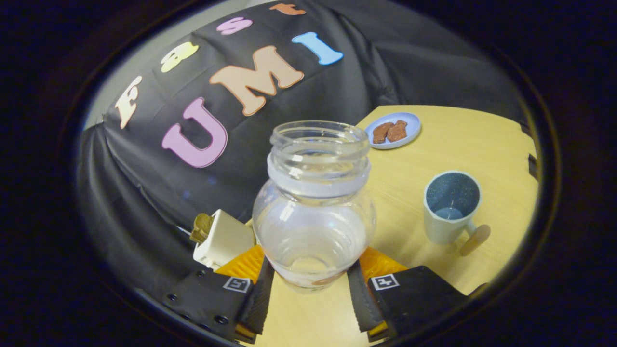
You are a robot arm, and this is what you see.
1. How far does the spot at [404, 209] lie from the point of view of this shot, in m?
Looks like 0.270 m.
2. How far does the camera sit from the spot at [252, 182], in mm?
Its depth is about 705 mm.
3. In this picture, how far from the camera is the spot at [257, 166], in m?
0.686 m, roughly.
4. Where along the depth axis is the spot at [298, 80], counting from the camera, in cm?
The spot at [298, 80] sits about 58.7 cm away.
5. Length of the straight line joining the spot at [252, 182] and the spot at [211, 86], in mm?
Approximately 558 mm.
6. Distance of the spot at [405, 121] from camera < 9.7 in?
no
